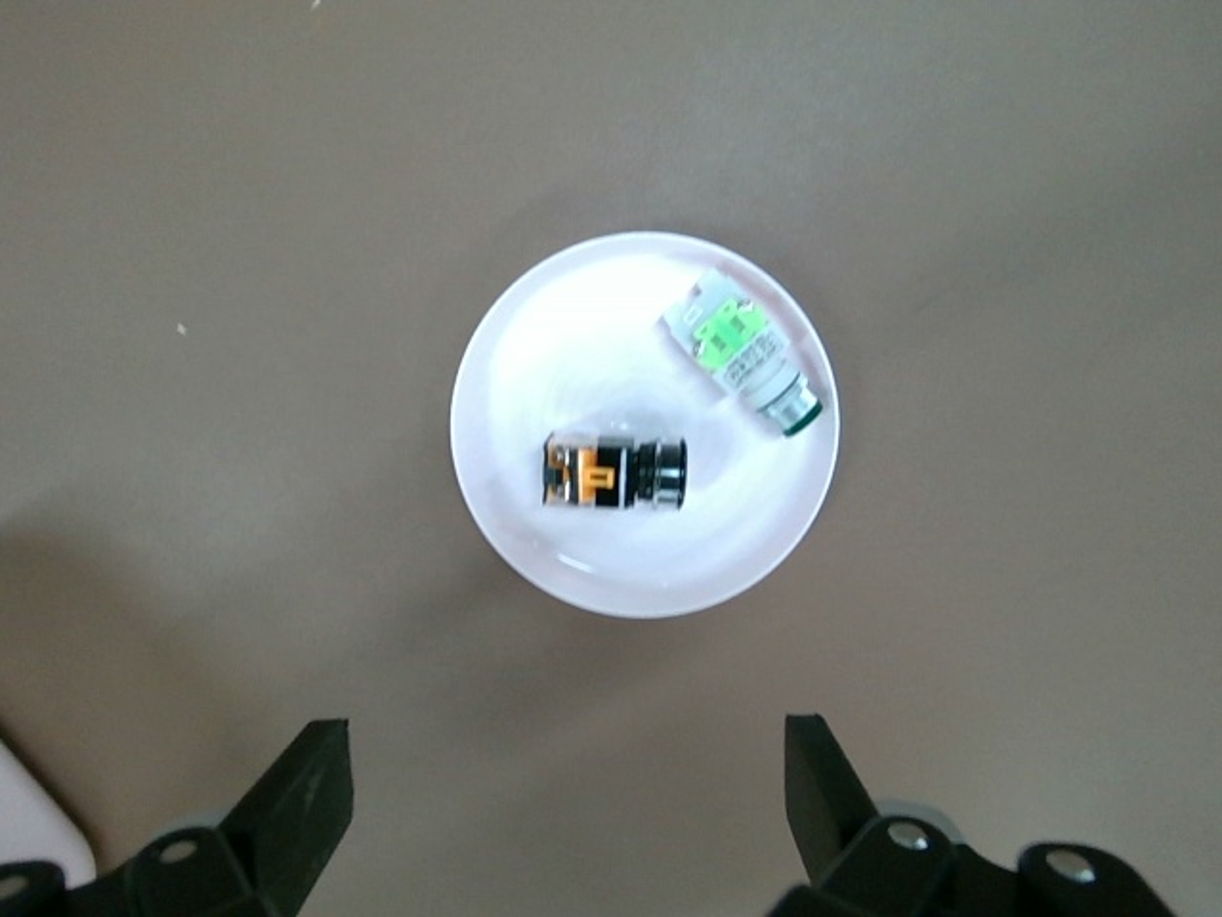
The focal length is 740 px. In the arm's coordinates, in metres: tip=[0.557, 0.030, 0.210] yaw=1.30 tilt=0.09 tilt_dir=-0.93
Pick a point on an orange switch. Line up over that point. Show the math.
Orange switch: pixel (606, 476)
Spot straight below the gripper: (609, 516)
Error right in the picture ~ -0.002 m
Error up in the picture ~ 0.018 m
Picture right, in the arm's axes = (cos(yaw), sin(yaw)) = (cos(1.30), sin(1.30)) = (0.267, 0.964)
Picture up, in the arm's axes = (-sin(yaw), cos(yaw)) = (-0.964, 0.267)
Move = error right * picture right + error up * picture up = -0.002 * (0.267, 0.964) + 0.018 * (-0.964, 0.267) = (-0.018, 0.003) m
Target = tip + move = (0.557, 0.030) + (-0.018, 0.003) = (0.539, 0.033) m
Length of the move = sqrt((-0.018)**2 + 0.003**2) = 0.018 m
Lined up before the move (within 0.02 m)? 0.018 < 0.02, so yes
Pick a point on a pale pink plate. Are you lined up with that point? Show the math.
Pale pink plate: pixel (573, 344)
Spot straight below the gripper: (609, 516)
Error right in the picture ~ -0.018 m
Error up in the picture ~ 0.077 m
Picture right, in the arm's axes = (cos(yaw), sin(yaw)) = (cos(1.30), sin(1.30)) = (0.267, 0.964)
Picture up, in the arm's axes = (-sin(yaw), cos(yaw)) = (-0.964, 0.267)
Move = error right * picture right + error up * picture up = -0.018 * (0.267, 0.964) + 0.077 * (-0.964, 0.267) = (-0.079, 0.003) m
Target = tip + move = (0.557, 0.030) + (-0.079, 0.003) = (0.478, 0.033) m
Length of the move = sqrt((-0.079)**2 + 0.003**2) = 0.079 m
Lined up (within 0.02 m)? 0.079 >= 0.02, so no
